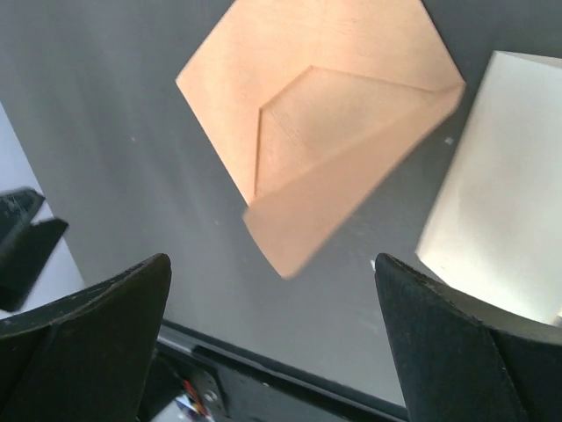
Question: Quick one: fingertip distance to the envelope at (311, 96)?
Answer: 105 millimetres

